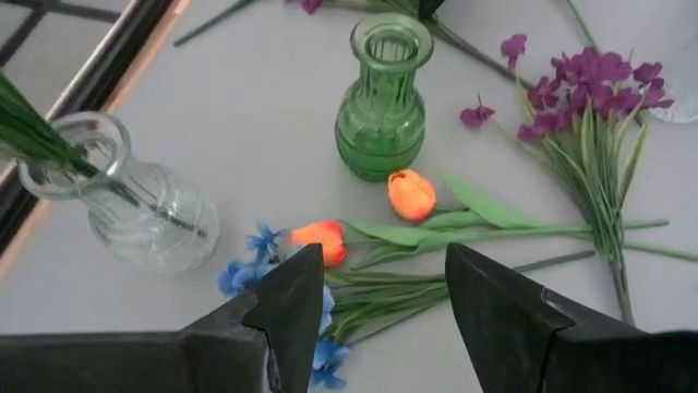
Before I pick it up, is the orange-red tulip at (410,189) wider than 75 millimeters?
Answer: no
